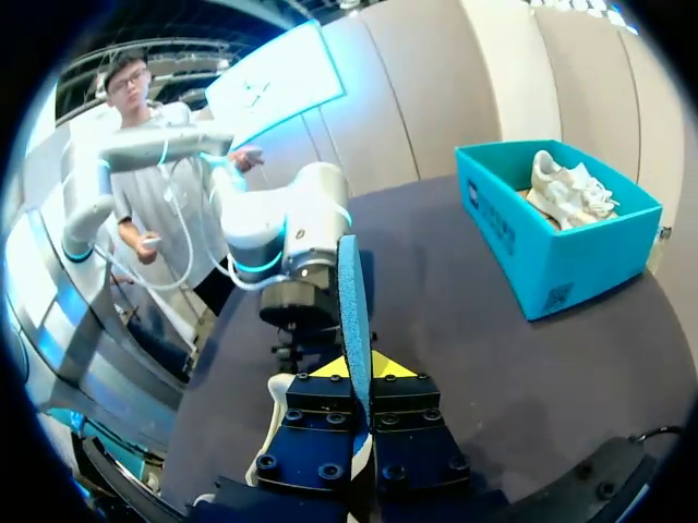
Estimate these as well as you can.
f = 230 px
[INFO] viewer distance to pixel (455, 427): 19.1 centimeters
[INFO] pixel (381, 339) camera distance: 31.8 centimeters
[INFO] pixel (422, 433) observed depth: 6.1 centimeters
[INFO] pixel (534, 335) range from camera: 23.0 centimeters
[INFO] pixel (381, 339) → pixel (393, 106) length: 166.5 centimeters
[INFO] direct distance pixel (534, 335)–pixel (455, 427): 15.6 centimeters
